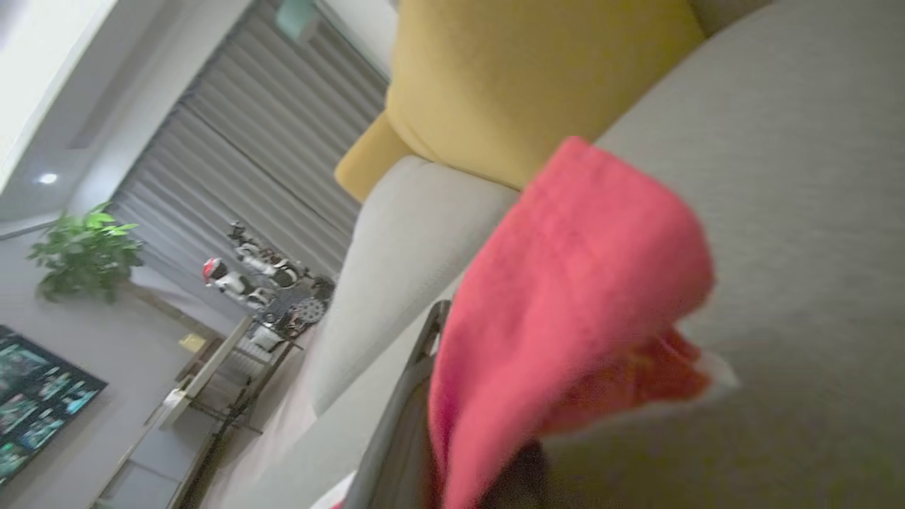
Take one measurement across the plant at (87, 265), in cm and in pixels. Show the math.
Physical size ≈ 63.7 cm
Edge pixels: (76, 216), (95, 296)
Size in pixels = √((95 − 76)² + (296 − 216)²) = 82 px
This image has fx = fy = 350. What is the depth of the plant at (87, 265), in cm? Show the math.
Distance from the camera = focal length × physical size ÷ size in pixels = 350 × 63.7 ÷ 82 = 271.9 cm
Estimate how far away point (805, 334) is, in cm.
12.9
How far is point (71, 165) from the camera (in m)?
2.814
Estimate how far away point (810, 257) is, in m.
0.144
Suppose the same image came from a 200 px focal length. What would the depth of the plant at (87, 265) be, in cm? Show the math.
Distance from the camera = focal length × physical size ÷ size in pixels = 200 × 63.7 ÷ 82 = 155.4 cm
